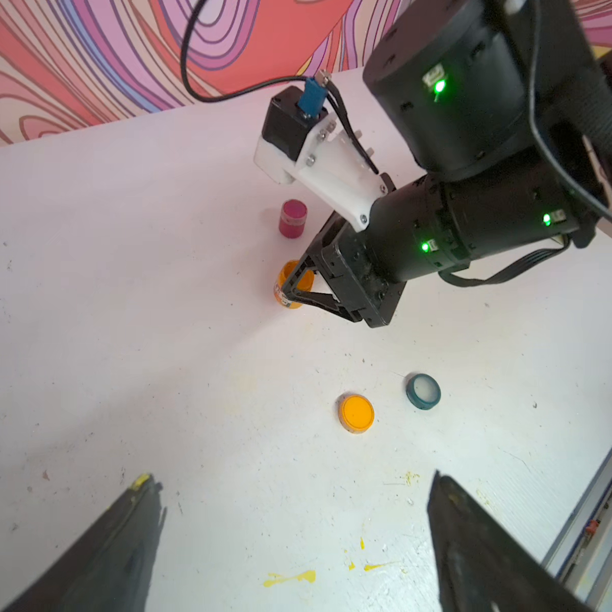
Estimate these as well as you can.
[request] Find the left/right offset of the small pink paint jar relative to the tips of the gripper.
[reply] right 0.005 metres
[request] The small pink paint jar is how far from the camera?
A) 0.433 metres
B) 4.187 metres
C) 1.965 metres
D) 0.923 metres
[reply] A) 0.433 metres
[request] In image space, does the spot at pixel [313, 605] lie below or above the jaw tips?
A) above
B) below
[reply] B) below
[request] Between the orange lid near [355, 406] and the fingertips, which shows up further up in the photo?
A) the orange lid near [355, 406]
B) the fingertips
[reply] A) the orange lid near [355, 406]
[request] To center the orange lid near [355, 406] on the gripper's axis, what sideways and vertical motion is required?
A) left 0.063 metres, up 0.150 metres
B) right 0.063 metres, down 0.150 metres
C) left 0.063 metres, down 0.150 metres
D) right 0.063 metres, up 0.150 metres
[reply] B) right 0.063 metres, down 0.150 metres
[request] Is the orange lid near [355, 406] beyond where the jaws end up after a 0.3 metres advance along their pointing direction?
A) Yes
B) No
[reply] B) No
